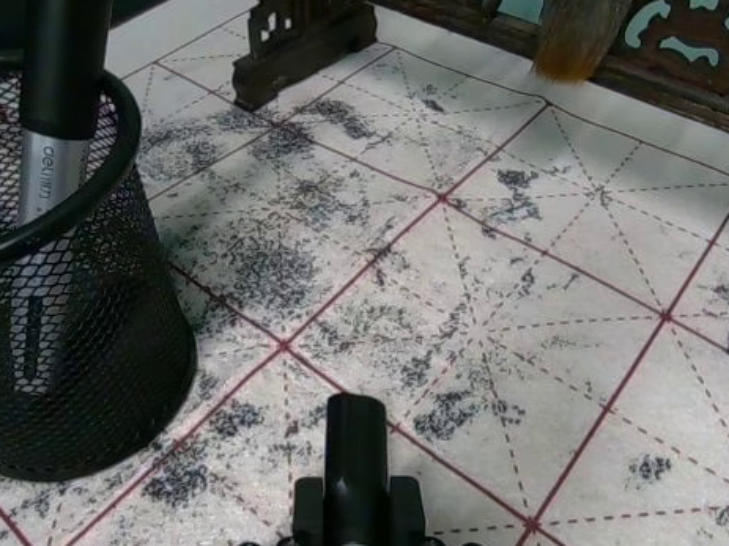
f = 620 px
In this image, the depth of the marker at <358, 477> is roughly 15.8 centimetres.
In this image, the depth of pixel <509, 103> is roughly 32.4 centimetres.
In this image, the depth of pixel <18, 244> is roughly 11.8 centimetres.
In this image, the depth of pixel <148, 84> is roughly 33.5 centimetres.
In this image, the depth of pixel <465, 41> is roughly 36.9 centimetres.
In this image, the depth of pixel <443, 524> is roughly 17.8 centimetres.
